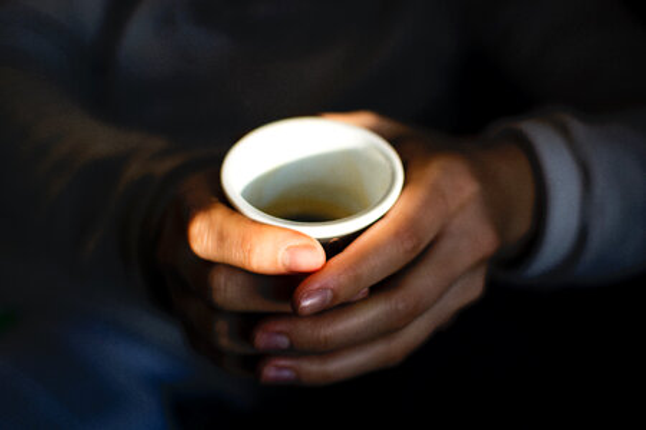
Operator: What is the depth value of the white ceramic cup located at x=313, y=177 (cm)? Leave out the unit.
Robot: 36.3
